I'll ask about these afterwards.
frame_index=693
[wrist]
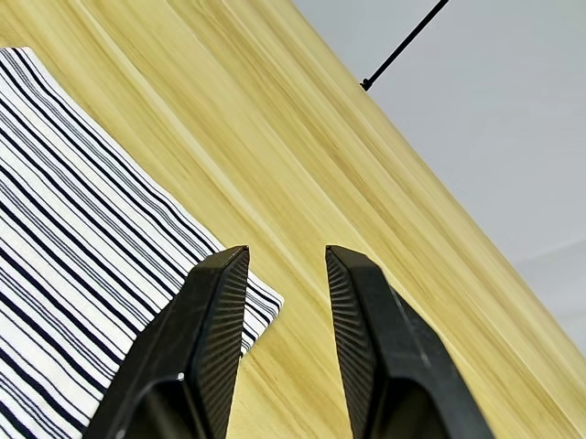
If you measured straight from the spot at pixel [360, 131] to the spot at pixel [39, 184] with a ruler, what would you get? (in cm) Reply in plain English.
They're about 49.1 centimeters apart.
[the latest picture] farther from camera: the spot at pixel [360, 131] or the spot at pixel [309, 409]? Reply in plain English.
The spot at pixel [360, 131].
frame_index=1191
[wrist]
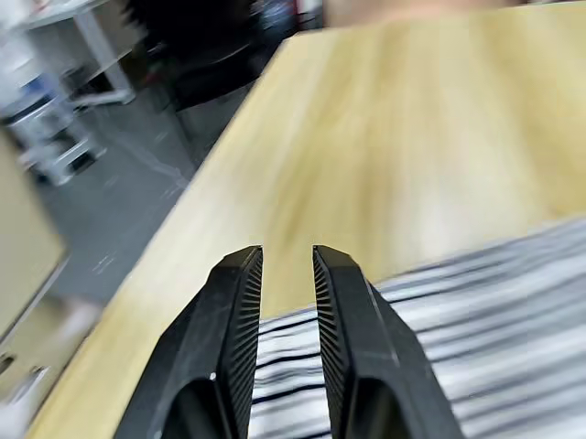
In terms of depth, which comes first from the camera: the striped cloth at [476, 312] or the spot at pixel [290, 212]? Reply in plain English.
Closer: the striped cloth at [476, 312]
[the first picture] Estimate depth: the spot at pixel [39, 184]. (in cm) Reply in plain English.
That's 19.4 centimeters.
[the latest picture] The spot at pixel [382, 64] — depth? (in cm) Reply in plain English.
It's about 40.5 centimeters away.
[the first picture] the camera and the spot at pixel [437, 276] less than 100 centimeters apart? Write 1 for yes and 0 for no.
1
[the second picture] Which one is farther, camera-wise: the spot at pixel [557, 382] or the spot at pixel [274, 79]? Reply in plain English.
I'd go with the spot at pixel [274, 79].
